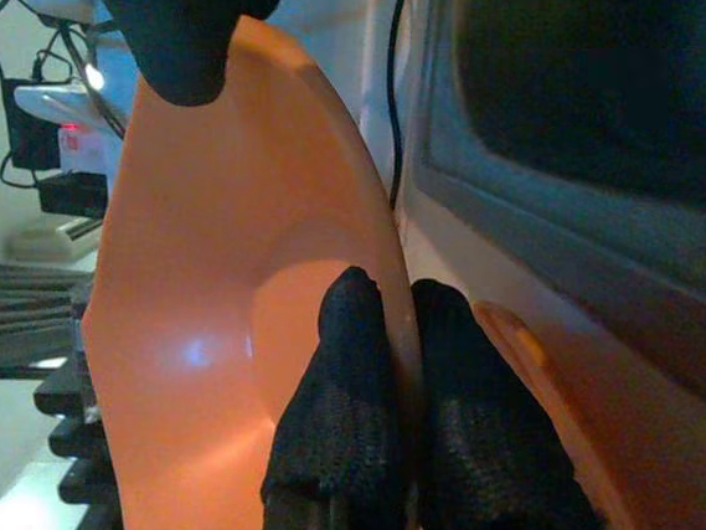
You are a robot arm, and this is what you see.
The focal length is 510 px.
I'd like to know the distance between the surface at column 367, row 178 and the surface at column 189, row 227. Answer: Close to 140 mm.
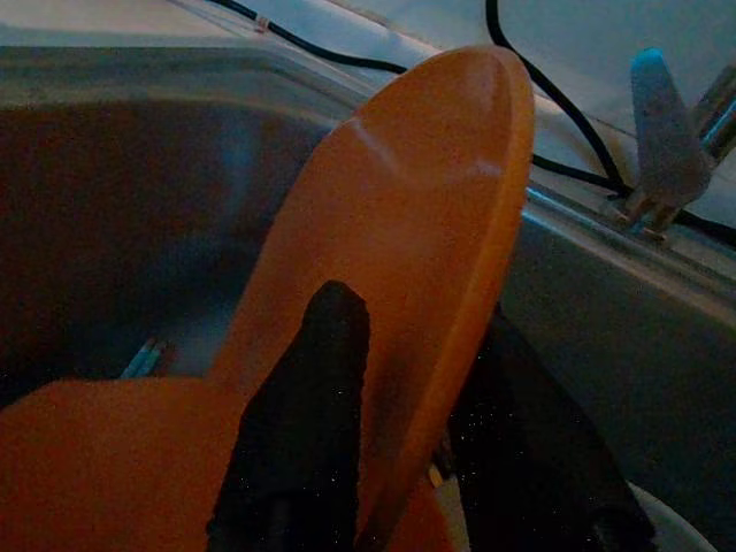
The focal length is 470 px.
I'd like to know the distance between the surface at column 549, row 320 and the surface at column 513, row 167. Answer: Close to 194 mm.
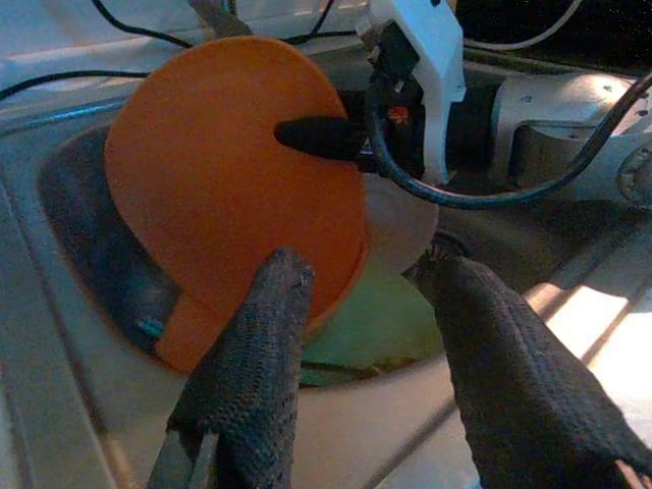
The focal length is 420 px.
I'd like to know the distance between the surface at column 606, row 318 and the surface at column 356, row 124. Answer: Close to 161 mm.
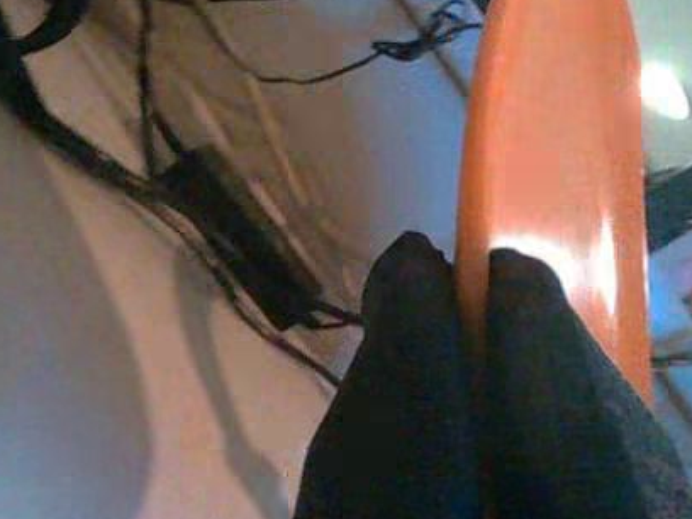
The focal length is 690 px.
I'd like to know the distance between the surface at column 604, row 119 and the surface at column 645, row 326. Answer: Close to 82 mm.
